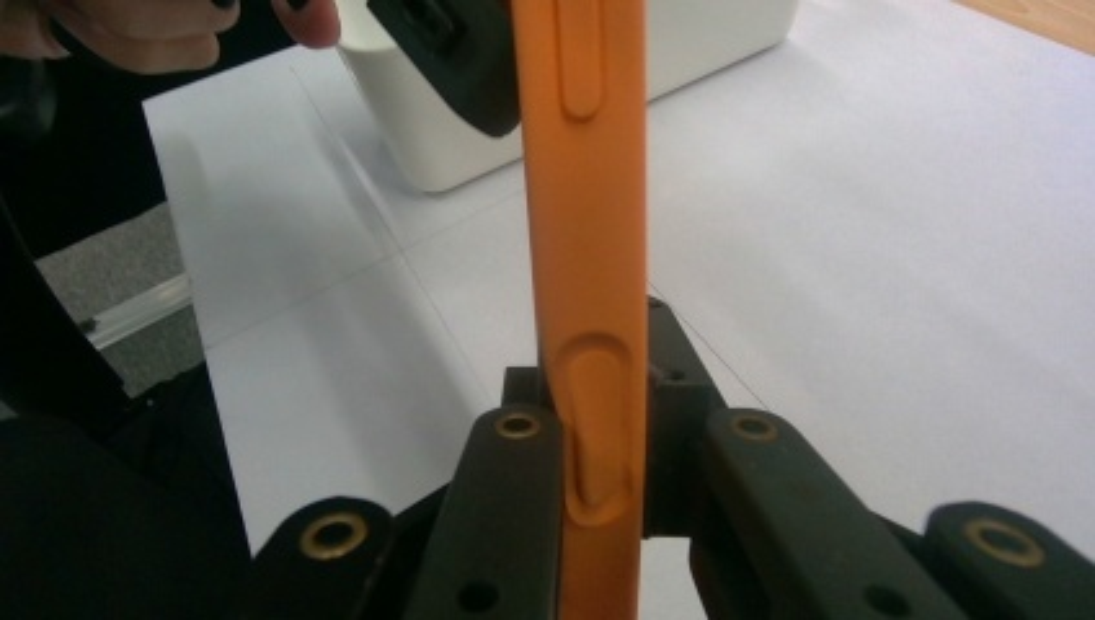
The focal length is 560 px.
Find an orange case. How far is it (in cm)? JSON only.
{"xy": [579, 34], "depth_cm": 6.3}
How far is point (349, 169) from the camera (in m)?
0.342
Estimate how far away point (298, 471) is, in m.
0.234
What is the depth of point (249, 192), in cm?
34.0
